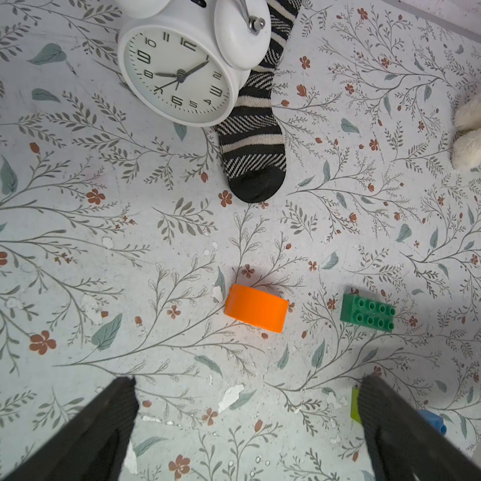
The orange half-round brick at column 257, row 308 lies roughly 16.5 cm from the fingertips.
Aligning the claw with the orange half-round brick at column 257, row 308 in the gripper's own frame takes 0.2 cm to the right and 8.6 cm down.
